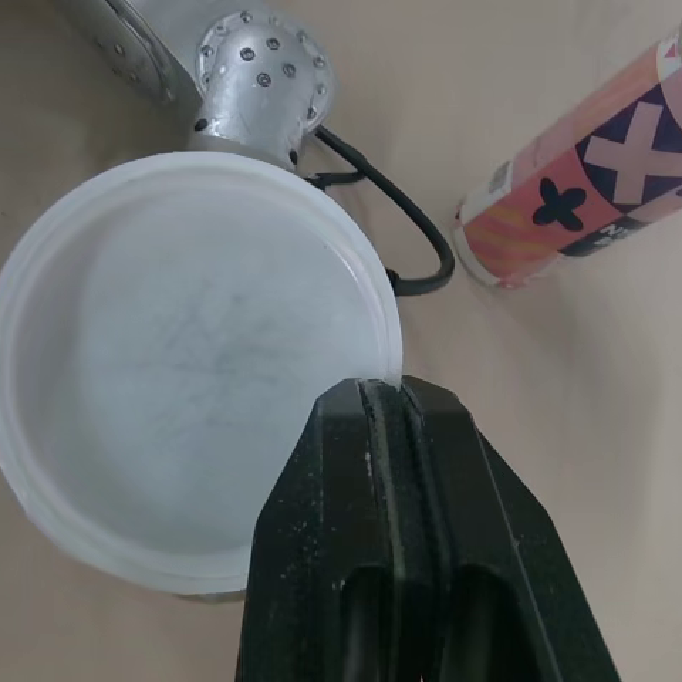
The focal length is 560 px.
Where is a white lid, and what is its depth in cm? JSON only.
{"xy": [175, 313], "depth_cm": 10.8}
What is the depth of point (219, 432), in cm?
10.8
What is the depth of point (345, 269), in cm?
10.5
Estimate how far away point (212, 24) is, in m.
0.211
